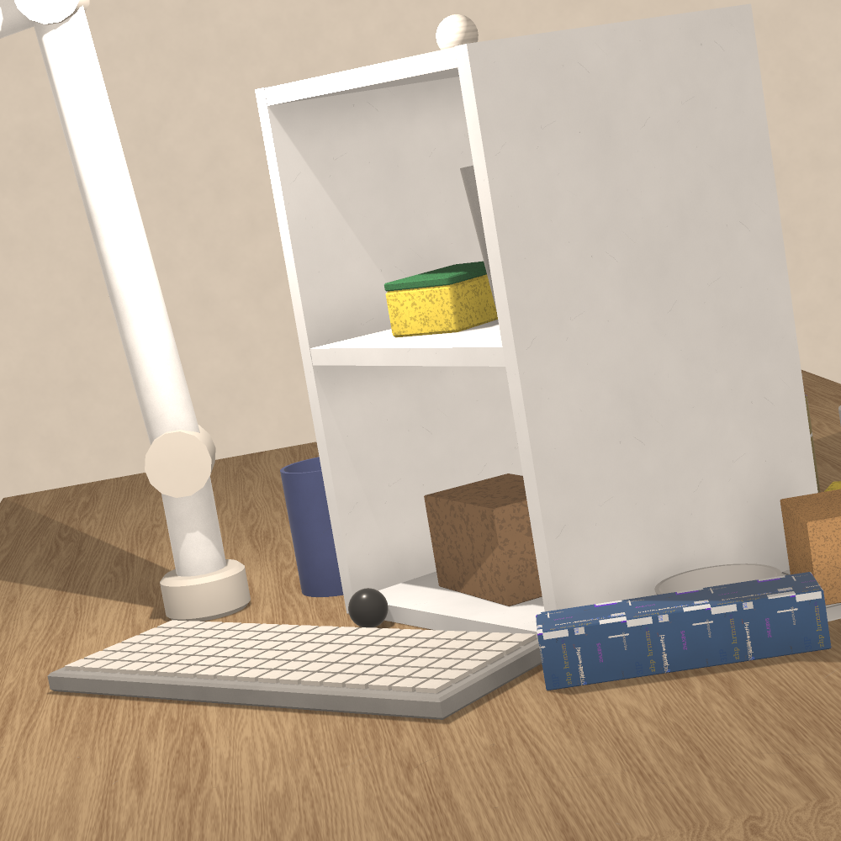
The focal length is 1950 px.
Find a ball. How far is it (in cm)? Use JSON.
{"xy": [456, 31], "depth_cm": 145.2}
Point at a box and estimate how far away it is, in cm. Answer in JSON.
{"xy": [682, 631], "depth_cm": 120.4}
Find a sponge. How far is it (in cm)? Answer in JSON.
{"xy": [441, 301], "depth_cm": 139.5}
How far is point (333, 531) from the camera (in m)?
1.483
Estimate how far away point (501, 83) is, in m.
1.241
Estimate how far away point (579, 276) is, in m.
1.283
